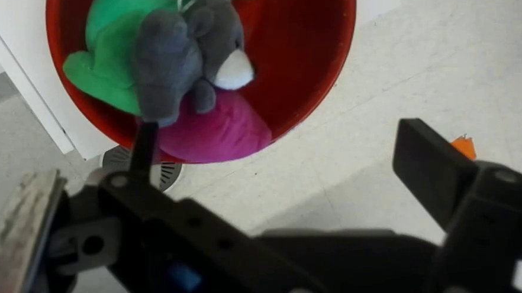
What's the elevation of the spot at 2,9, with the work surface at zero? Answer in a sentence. The spot at 2,9 is 0.0cm above the work surface.
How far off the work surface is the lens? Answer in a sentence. The camera is 26.9cm above the work surface.
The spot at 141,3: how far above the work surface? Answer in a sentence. Measured up from the work surface, the spot at 141,3 is at 6.1cm.
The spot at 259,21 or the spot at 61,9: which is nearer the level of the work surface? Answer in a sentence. Of the spot at 259,21 and the spot at 61,9, the spot at 259,21 is lower.
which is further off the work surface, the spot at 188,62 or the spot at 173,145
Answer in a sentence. The one that's higher is the spot at 188,62.
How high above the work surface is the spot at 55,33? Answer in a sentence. The spot at 55,33 is 5.0cm above the work surface.
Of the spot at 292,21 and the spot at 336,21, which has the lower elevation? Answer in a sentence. The one that's lower is the spot at 292,21.
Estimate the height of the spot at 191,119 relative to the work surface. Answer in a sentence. The spot at 191,119 is 7.8cm above the work surface.
